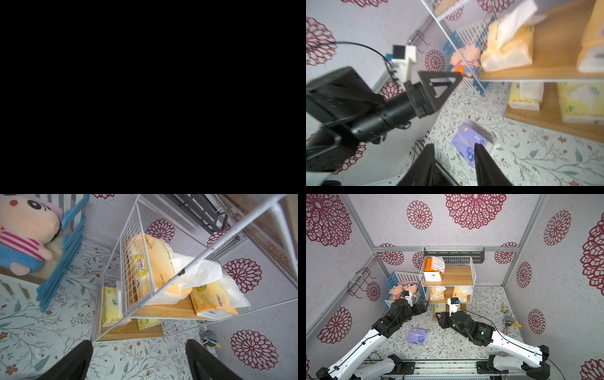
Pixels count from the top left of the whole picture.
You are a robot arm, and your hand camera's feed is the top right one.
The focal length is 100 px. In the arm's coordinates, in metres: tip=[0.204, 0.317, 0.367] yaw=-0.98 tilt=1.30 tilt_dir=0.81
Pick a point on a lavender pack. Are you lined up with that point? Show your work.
Lavender pack: at (468, 138)
Spot straight below the gripper: (530, 183)
Gap right in the image ≈ -0.147 m
Gap up in the image ≈ 0.126 m
Image right, in the arm's axes = (cos(yaw), sin(yaw)) = (cos(-0.98), sin(-0.98)) = (0.557, -0.830)
Image up, in the arm's axes = (-sin(yaw), cos(yaw)) = (0.830, 0.557)
Move = gap right × image right + gap up × image up = -0.147 × (0.557, -0.830) + 0.126 × (0.830, 0.557) = (0.023, 0.192) m
New position = tip + move = (0.204, 0.317) + (0.023, 0.192) = (0.227, 0.509) m
Length of the move = √(0.023² + 0.192²) = 0.193 m
Lined up (within 0.02 m)? 0.193 ≥ 0.02, so no
